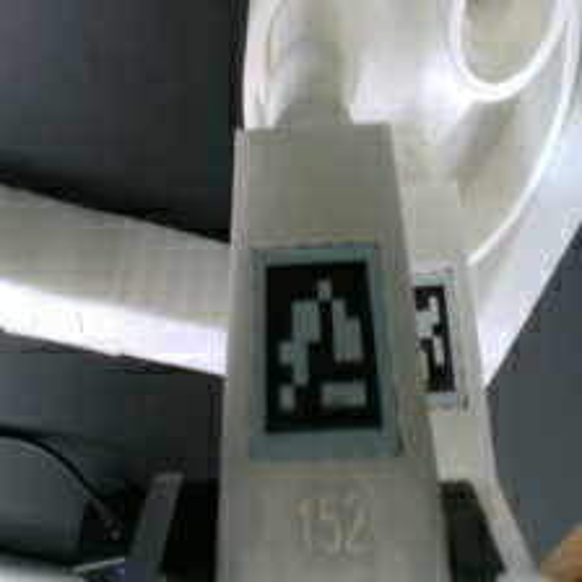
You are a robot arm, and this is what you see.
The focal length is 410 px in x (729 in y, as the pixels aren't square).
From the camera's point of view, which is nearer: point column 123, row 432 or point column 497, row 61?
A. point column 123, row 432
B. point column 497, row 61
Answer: B.
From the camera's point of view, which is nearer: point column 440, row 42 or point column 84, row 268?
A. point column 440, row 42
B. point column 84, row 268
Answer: A.
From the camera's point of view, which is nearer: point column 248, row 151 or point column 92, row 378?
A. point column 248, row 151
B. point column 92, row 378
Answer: A.
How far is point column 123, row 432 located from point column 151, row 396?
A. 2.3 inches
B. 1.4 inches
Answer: B.
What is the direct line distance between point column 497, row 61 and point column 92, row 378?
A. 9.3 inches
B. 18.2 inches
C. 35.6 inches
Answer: A.
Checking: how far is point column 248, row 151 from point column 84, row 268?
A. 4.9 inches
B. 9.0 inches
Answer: A.
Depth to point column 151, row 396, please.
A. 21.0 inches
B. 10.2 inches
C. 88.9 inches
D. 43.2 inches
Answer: B.
